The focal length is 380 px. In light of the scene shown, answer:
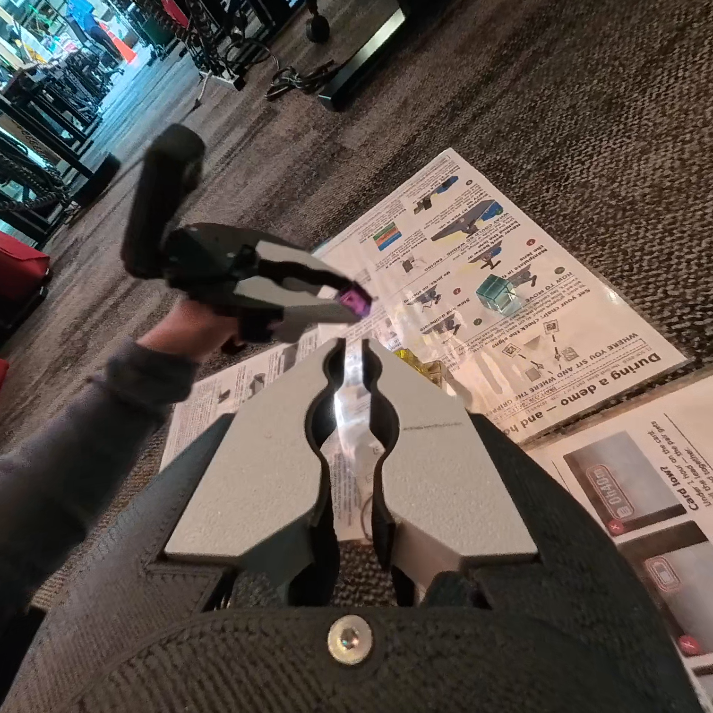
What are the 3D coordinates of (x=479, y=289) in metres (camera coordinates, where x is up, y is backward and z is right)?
(0.066, -0.385, 0.123)

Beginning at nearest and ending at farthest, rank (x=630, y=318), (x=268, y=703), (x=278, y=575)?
(x=268, y=703) → (x=278, y=575) → (x=630, y=318)

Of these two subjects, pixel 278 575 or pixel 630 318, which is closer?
pixel 278 575

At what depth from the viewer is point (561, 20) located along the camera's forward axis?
0.567 meters

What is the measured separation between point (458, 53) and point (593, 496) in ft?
2.478

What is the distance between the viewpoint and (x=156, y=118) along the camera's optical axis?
2433 millimetres

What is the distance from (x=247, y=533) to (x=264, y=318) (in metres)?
0.252

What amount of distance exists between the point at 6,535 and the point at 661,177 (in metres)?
0.635

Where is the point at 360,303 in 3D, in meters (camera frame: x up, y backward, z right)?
(0.044, -0.322, 0.003)

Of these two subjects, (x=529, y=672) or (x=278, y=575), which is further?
(x=278, y=575)

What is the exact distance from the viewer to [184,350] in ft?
1.104

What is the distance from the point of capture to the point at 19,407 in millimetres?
1157

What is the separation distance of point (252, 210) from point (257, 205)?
1.6 centimetres

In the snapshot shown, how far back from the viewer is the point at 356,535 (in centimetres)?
35.1

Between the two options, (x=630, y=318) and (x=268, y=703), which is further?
(x=630, y=318)

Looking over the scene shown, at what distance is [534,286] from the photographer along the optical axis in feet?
1.243

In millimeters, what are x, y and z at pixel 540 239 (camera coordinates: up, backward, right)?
(120, -402, 190)

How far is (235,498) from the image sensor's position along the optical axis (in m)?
0.073

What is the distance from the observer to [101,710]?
1.65 inches

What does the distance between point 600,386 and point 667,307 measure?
0.268 feet

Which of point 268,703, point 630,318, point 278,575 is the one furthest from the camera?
point 630,318

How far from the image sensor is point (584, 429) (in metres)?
0.291

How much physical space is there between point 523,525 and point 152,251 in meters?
0.306
